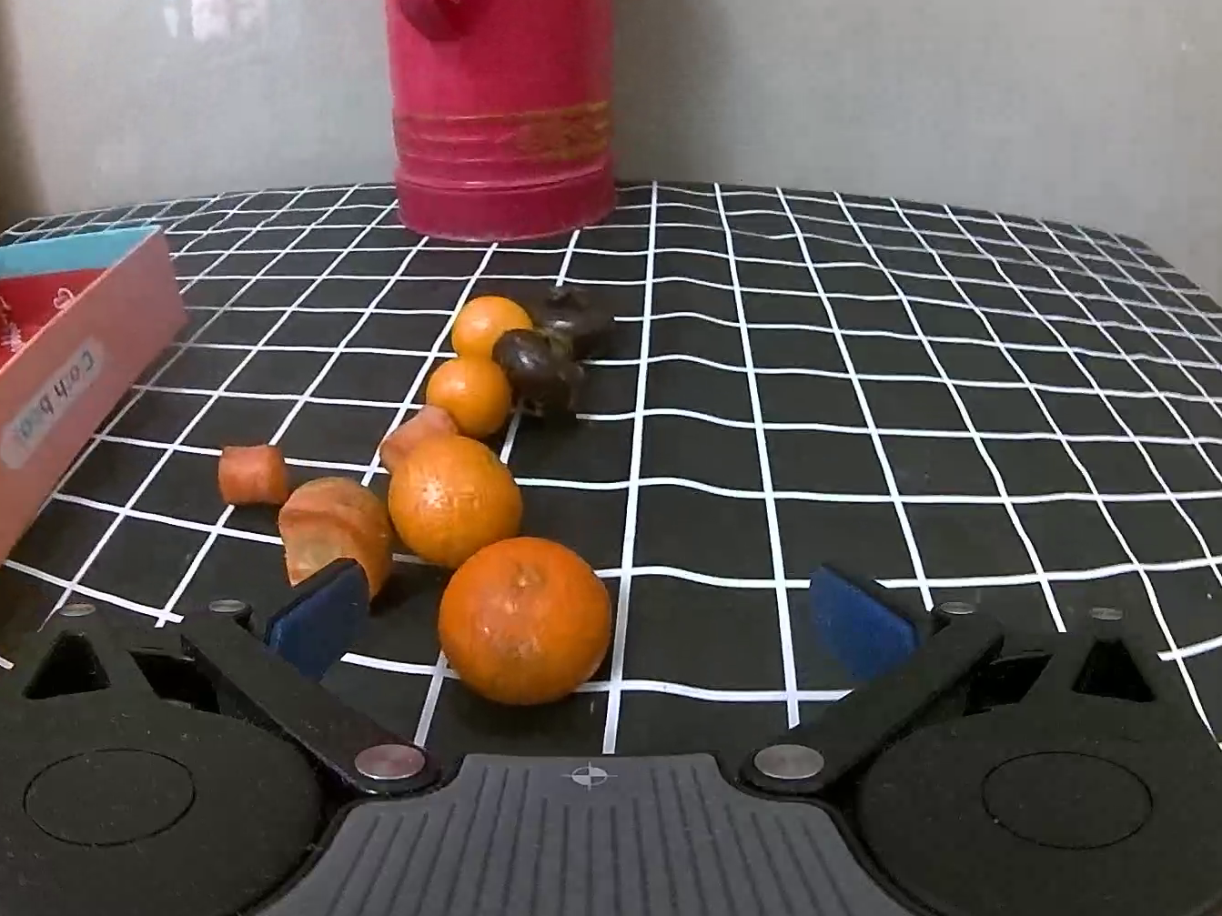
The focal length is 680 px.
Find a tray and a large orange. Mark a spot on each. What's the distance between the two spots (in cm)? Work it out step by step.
Tray: pixel (0, 429), depth ≈ 18.1 cm
Large orange: pixel (525, 620), depth ≈ 14.5 cm
Offset in the image plane ≈ 20.5 cm
Depth offset = 18.1 − 14.5 = 3.6 cm
Distance = √(offset in the image plane² + depth offset²) = √(20.5² + 3.6²) = 20.8 cm
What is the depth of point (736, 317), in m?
0.320
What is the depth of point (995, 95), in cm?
42.8
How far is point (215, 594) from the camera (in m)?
0.183
